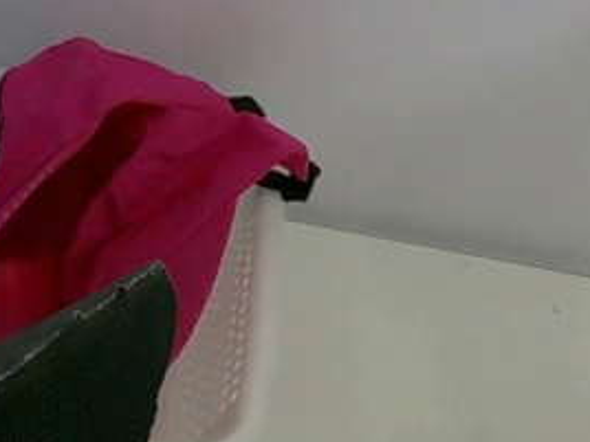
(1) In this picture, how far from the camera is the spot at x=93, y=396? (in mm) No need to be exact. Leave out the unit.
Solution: 122
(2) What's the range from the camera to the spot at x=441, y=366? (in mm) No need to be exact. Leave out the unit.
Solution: 673
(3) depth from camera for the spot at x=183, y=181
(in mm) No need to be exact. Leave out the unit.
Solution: 485
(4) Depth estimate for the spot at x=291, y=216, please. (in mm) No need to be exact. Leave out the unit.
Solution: 743
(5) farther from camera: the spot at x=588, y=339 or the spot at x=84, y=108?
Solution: spot at x=588, y=339
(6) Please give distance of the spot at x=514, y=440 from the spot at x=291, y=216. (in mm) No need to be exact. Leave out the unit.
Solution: 260
